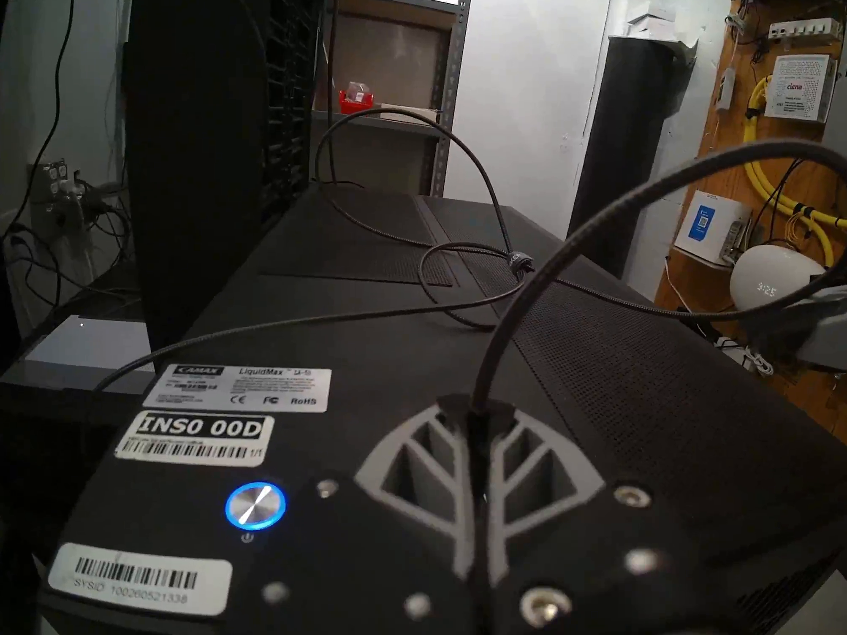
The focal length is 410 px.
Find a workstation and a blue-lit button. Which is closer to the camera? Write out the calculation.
Workstation: at (263, 263), depth ≈ 28.4 cm
Blue-lit button: at (256, 505), depth ≈ 11.3 cm
Depths: 11.3 < 28.4
Closer: blue-lit button
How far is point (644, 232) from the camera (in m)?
1.66
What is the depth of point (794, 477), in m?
0.16
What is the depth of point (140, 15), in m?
0.30
